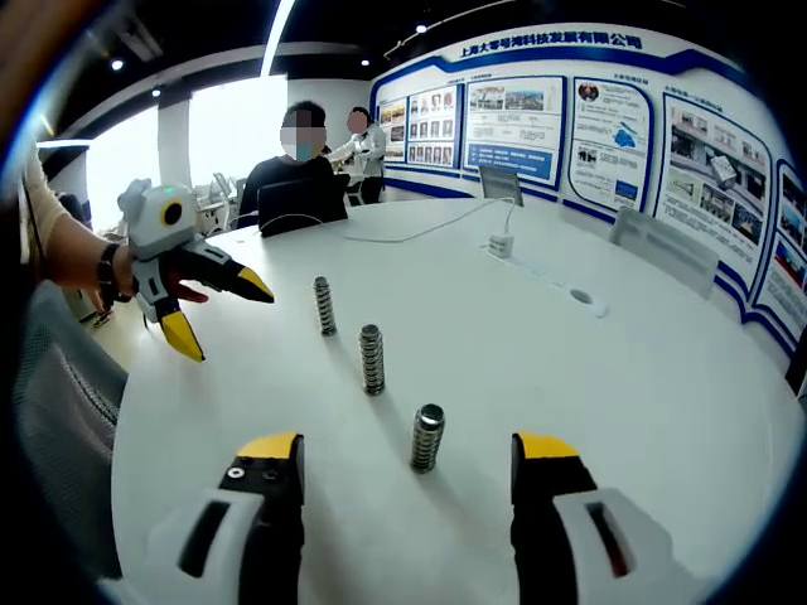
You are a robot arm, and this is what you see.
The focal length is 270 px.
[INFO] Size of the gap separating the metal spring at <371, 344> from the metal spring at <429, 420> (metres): 0.061
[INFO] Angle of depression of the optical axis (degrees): 31
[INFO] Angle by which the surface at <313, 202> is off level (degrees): 79
